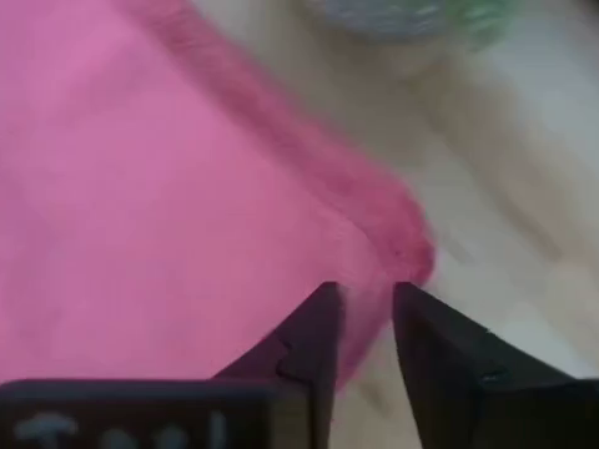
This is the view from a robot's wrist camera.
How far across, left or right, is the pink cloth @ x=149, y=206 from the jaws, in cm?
Left: 7.3 centimetres.
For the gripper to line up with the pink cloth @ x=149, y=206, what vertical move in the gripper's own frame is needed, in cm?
Up: 1.3 centimetres.
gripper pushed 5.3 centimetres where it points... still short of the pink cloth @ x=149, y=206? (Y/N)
N.
